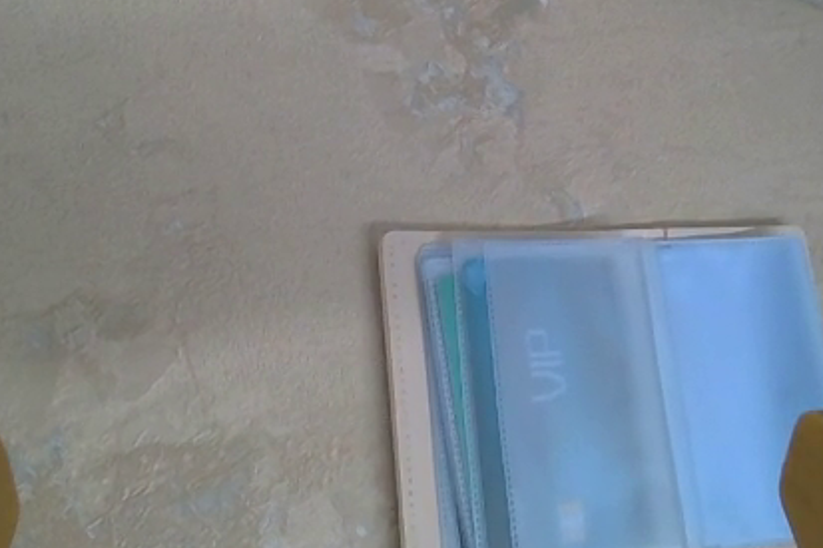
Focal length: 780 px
How much more must the gripper move forward for its fingers to be level with the credit card at column 550, row 385? Reply in plain English.

The credit card at column 550, row 385: 107 mm.

Which way is the single beige bifold card holder at column 730, row 385 from the fingertips, left or right, and how far? Reply in plain English.

Estimate: 109 mm to the right.

Project the fingertip-to-single beige bifold card holder at column 730, row 385 vector onto the approach axis: how long is it? Reply in plain English.

122 mm more.

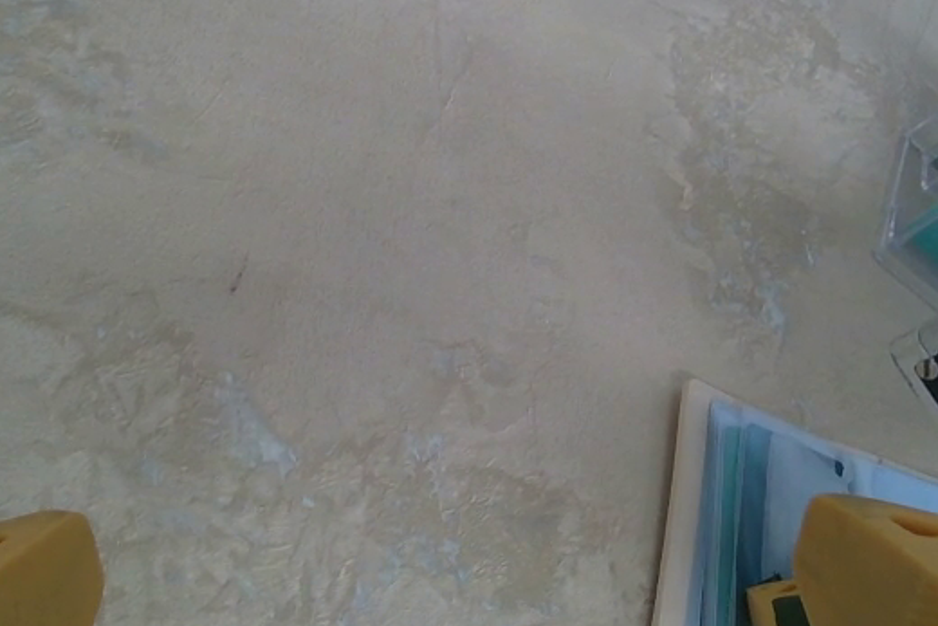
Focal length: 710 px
How much more must the gripper move forward for its fingers to be level with the card holder at column 711, row 516? Reply in plain English.

The card holder at column 711, row 516: 118 mm.

Which way is the card holder at column 711, row 516 from the fingertips, left or right, and how far? Reply in plain English.

Estimate: 98 mm to the right.

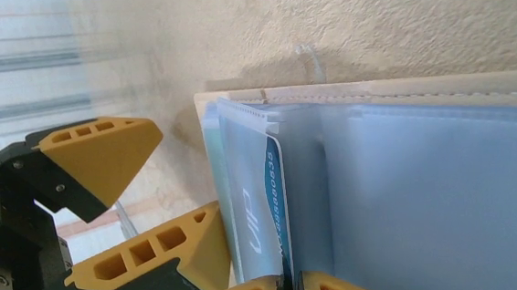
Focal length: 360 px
How much more must the gripper move forward for its fingers to be level with the credit card at column 274, row 202? Reply in plain English.

The credit card at column 274, row 202: 10 mm.

Which way is the credit card at column 274, row 202 from the fingertips, left or right, and how far? Reply in plain English.

Estimate: 5 mm to the left.

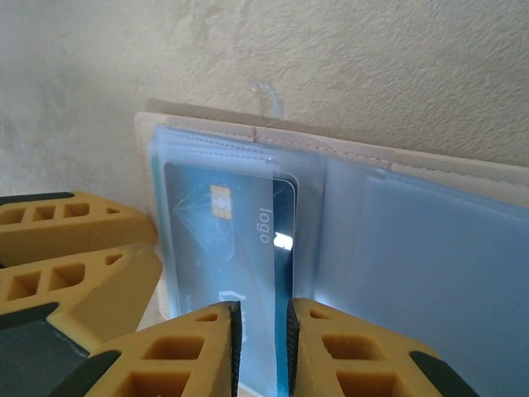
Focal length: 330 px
How much more must the gripper move forward for its fingers to be level with the card holder at column 372, row 248? Reply in plain English.

The card holder at column 372, row 248: 9 mm.

Which way is the blue credit card at column 223, row 240 from the fingertips, left or right, and how far? Reply in plain English.

Estimate: 15 mm to the left.

